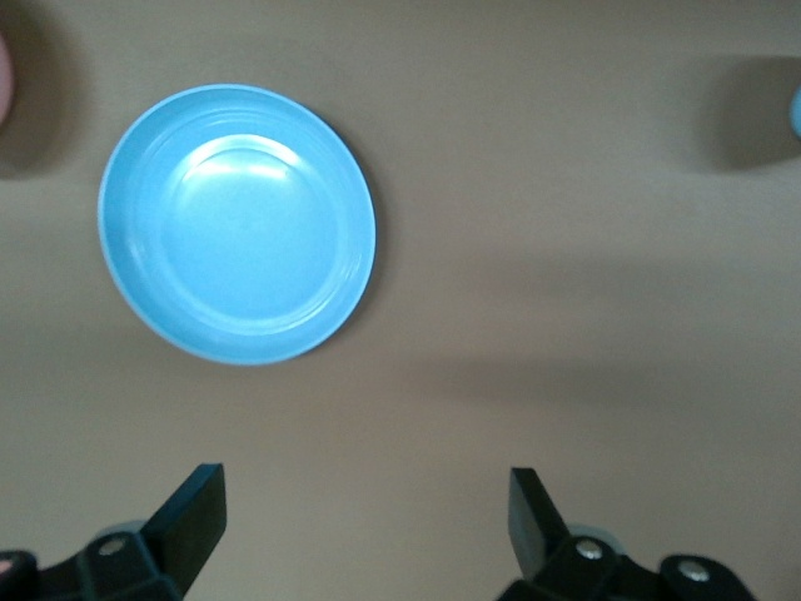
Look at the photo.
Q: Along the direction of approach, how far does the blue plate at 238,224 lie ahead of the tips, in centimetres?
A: Around 21.1 centimetres to go.
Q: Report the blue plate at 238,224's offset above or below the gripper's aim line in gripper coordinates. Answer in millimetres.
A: The gripper should go 94 millimetres up.
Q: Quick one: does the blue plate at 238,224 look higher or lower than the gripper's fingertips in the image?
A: The blue plate at 238,224 is higher in the image.
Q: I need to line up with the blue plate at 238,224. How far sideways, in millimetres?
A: My estimate is 111 millimetres to the left.
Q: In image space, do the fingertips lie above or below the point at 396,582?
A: In the shot, the fingertips are above the point at 396,582.
